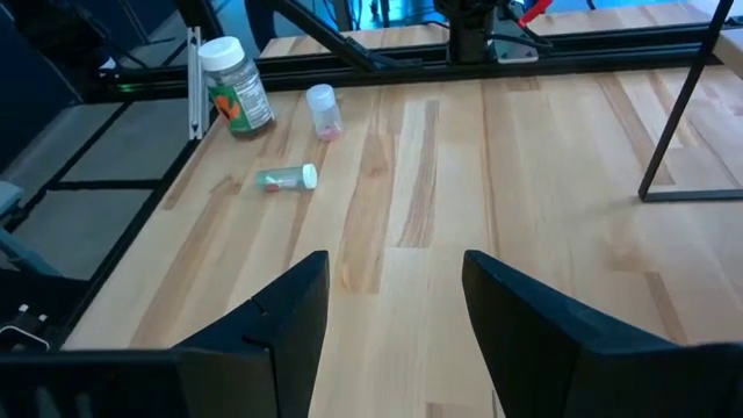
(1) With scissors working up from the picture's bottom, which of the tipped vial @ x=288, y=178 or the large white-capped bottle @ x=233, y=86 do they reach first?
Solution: the tipped vial
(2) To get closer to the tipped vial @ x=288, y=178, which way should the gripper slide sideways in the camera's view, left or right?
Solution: left
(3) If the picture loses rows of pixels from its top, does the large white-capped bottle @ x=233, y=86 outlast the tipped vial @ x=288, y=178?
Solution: no
